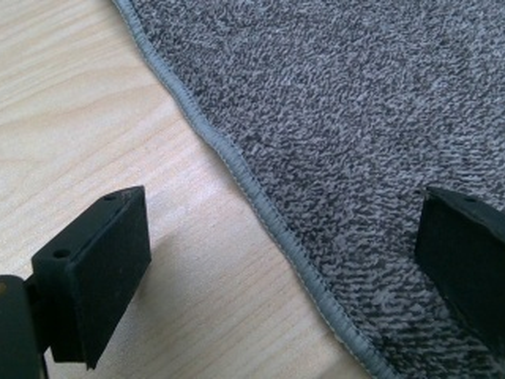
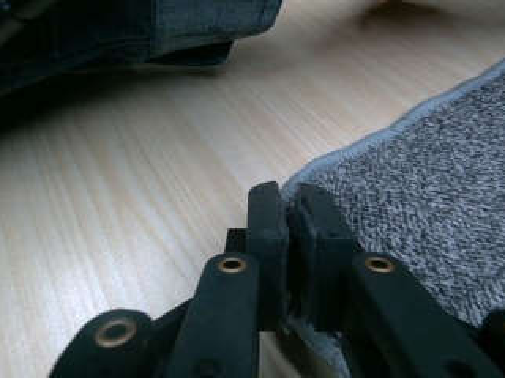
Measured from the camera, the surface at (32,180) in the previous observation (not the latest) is 4.6 inches away.
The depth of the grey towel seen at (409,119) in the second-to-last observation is 4.4 inches.
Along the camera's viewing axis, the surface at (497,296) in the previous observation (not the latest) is 2.6 inches out.
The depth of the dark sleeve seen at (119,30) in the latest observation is 5.1 inches.
